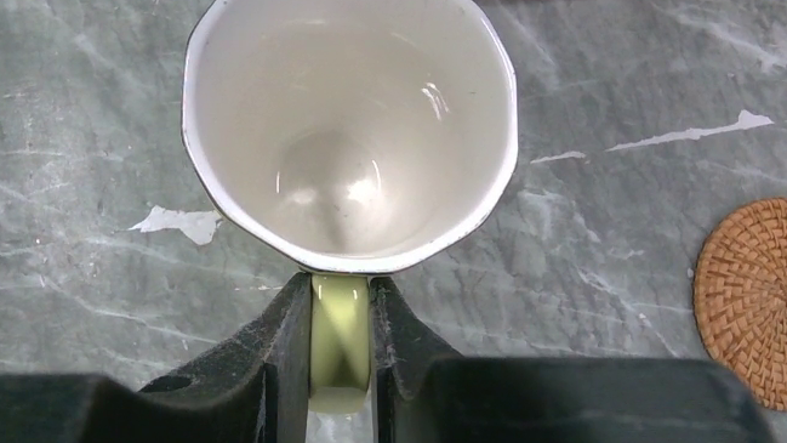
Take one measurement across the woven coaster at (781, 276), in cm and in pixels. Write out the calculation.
Physical size ≈ 10.5 cm
Edges: (781, 199), (781, 409)
Size in pixels = 409 − 199 = 210 px
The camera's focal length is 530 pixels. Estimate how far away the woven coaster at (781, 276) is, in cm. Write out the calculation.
Depth = focal length × physical size / size in pixels = 530 × 10.5 / 210 = 26.5 cm
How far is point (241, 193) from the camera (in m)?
0.14
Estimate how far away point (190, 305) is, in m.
0.22
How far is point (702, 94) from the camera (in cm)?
27.5
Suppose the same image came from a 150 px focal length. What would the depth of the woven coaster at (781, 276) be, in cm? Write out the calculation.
Depth = focal length × physical size / size in pixels = 150 × 10.5 / 210 = 7.5 cm
